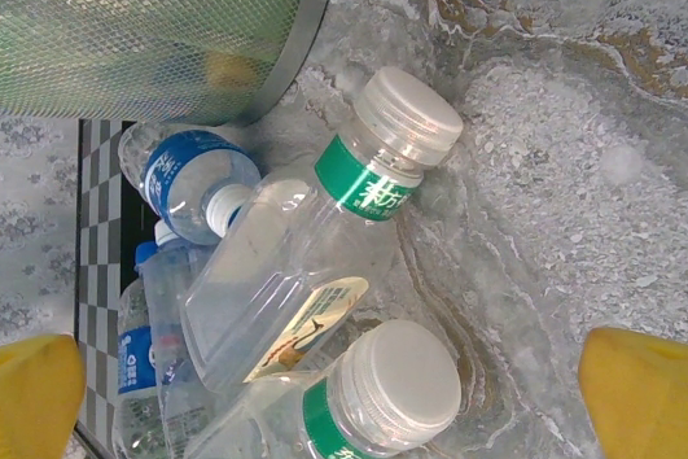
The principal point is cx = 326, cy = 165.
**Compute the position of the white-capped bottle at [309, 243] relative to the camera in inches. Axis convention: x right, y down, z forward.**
[-0.3, 1.2, 7.9]

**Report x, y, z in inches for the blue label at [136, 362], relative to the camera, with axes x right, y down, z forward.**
[-5.2, 5.4, 13.8]

